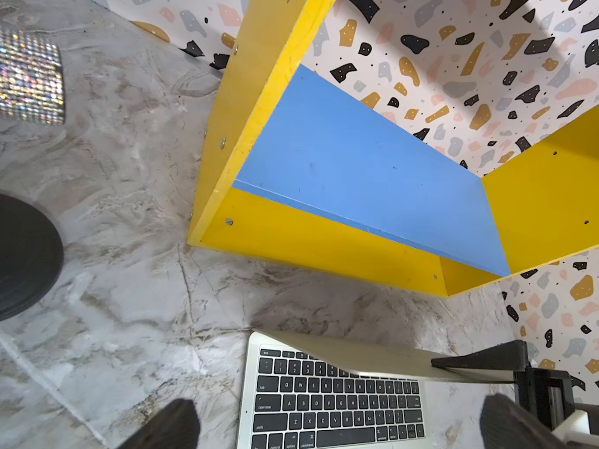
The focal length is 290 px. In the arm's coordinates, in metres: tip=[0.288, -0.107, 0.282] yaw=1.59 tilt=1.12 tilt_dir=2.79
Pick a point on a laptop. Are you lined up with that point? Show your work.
Laptop: at (333, 422)
Where the gripper would land, going straight down: (176, 423)
Error right in the image ≈ 0.179 m
Error up in the image ≈ 0.002 m
Image right, in the arm's axes = (cos(yaw), sin(yaw)) = (cos(1.59), sin(1.59)) = (-0.019, 1.000)
Image up, in the arm's axes = (-sin(yaw), cos(yaw)) = (-1.000, -0.019)
Move = error right × image right + error up × image up = 0.179 × (-0.019, 1.000) + 0.002 × (-1.000, -0.019) = (-0.005, 0.179) m
Goal = tip + move = (0.288, -0.107) + (-0.005, 0.179) = (0.283, 0.072) m
Distance to move = √((-0.005)² + 0.179²) = 0.179 m
Lined up (within 0.02 m)? 0.179 ≥ 0.02, so no
